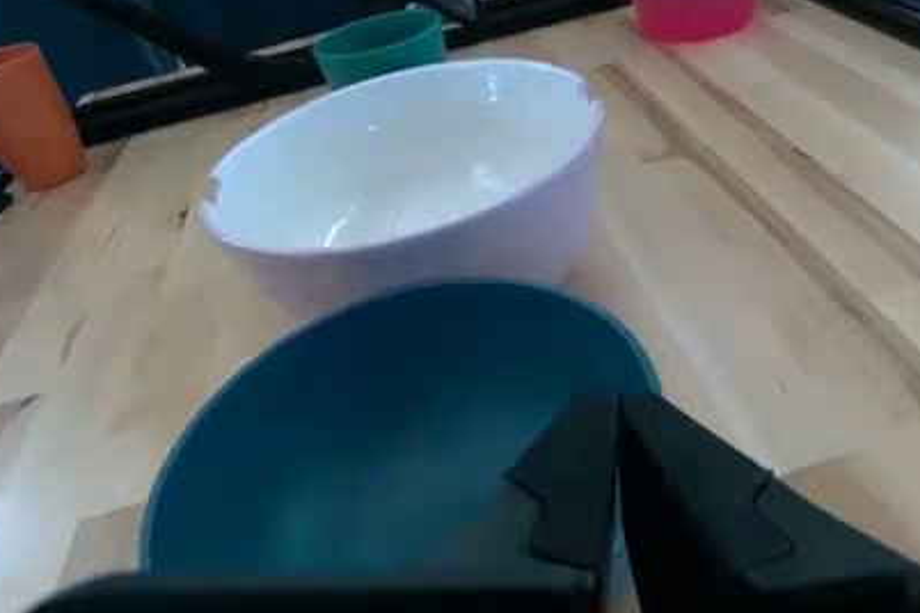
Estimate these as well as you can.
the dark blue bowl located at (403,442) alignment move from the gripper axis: left by 6.5 cm, then down by 9.5 cm
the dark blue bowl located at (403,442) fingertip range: 18.4 cm
